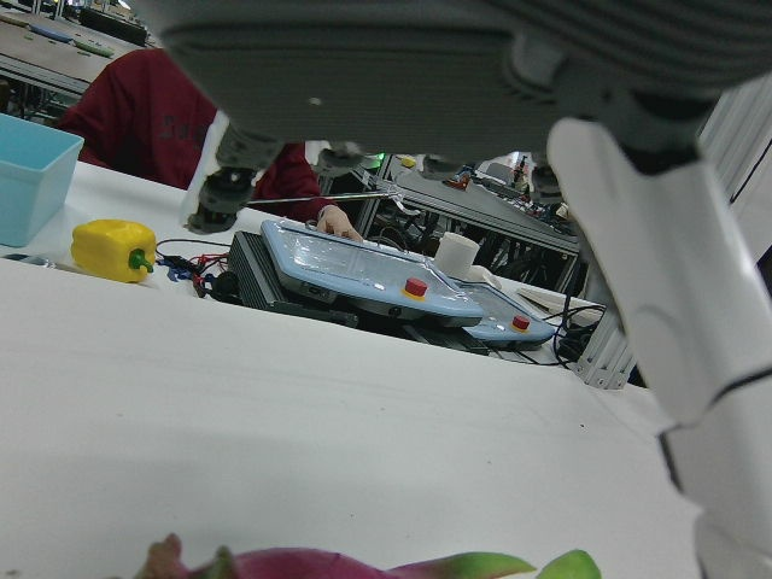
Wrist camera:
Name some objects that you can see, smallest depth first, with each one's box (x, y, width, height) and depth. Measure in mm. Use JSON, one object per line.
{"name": "yellow bell pepper", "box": [71, 220, 85, 62], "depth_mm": 655}
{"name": "light blue plastic bin", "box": [0, 115, 83, 132], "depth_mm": 801}
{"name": "white paper roll", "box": [434, 232, 45, 48], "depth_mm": 1229}

